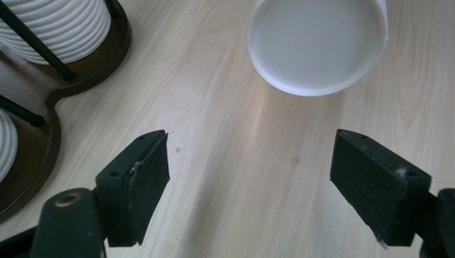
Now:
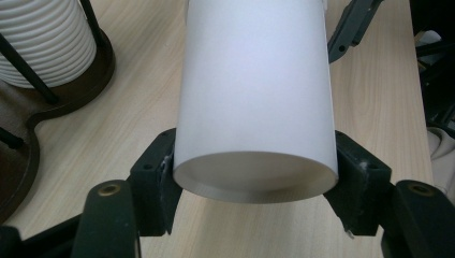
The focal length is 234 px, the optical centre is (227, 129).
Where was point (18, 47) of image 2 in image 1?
[26, 20]
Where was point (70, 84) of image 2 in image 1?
[86, 59]
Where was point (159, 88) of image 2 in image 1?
[177, 61]
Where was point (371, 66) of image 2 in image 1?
[426, 27]
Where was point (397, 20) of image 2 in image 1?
out of view
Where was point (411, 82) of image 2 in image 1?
out of view
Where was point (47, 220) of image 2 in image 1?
hidden
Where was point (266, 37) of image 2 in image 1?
out of view
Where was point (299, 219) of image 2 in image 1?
[331, 205]
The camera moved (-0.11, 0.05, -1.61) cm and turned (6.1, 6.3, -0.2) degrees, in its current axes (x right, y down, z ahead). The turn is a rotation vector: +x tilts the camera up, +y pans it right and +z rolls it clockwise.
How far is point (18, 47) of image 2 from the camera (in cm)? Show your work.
Match in image 1: (26, 20)
Lens distortion: small
Corrected for the turn = (26, 20) rotated by (-6.1, -6.3, 0.2) degrees = (-12, 38)
Disparity in x = -12 - 18 = -30 px
Pixels from centre = -12 - 227 = -239 px
Depth = (focal length × move right - pixels from centre × move ahead) / disparity = (234 × (-0.11) - (-239) × (-1.61)) / (-30) = (-25.74 - 384.79) / (-30) = -410.53 / (-30) = 13.7 cm
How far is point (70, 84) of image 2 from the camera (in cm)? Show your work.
Match in image 1: (86, 59)
Lens distortion: small
Corrected for the turn = (86, 59) rotated by (-6.1, -6.3, 0.2) degrees = (53, 81)
Disparity in x = 53 - 70 = -17 px
Pixels from centre = 53 - 227 = -174 px
Depth = (focal length × move right - pixels from centre × move ahead) / disparity = (234 × (-0.11) - (-174) × (-1.61)) / (-17) = (-25.74 - 280.14) / (-17) = -305.88 / (-17) = 18.0 cm
